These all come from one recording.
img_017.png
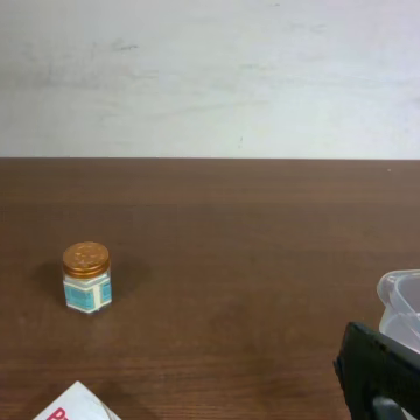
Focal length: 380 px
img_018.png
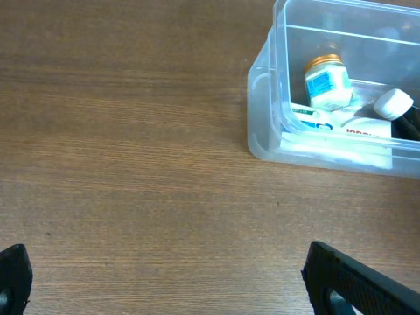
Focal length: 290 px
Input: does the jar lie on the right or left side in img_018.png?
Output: Right.
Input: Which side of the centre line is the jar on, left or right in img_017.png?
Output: Left.
